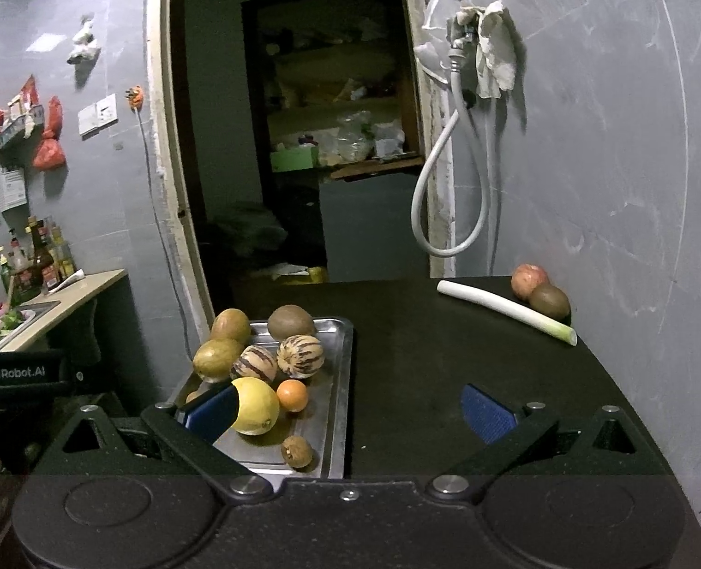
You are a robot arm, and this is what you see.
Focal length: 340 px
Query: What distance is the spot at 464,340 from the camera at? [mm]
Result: 429
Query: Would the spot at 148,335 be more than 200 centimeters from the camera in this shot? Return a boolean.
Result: false
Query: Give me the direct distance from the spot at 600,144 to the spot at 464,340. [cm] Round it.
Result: 31
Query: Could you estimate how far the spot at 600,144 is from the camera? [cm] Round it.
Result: 31
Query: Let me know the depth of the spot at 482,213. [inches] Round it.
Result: 29
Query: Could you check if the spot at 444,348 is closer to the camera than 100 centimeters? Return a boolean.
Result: true
